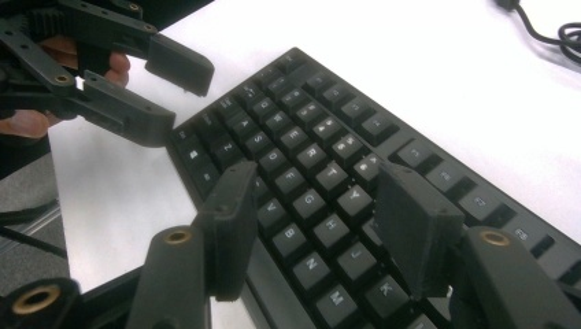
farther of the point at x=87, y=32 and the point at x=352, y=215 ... the point at x=87, y=32
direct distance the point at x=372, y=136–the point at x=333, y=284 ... 83 millimeters
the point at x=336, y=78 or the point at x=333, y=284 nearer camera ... the point at x=333, y=284
